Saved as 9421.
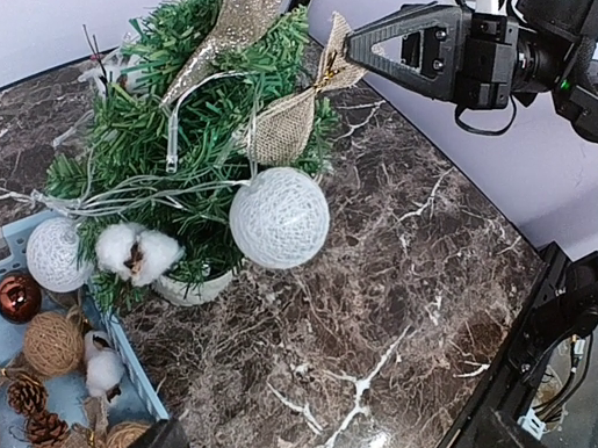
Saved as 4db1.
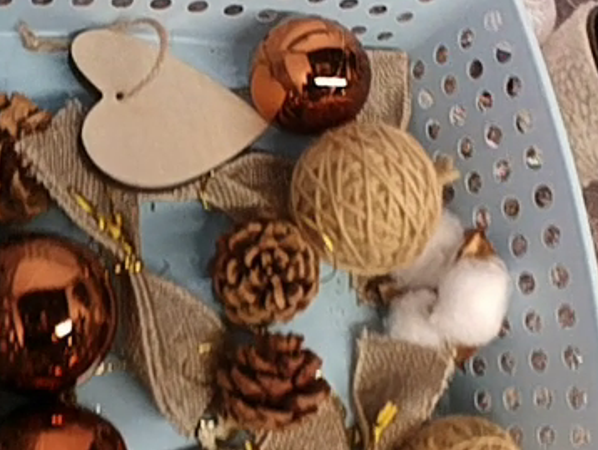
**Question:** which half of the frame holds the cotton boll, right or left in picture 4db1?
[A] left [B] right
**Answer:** B

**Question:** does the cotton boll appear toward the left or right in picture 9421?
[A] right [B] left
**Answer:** B

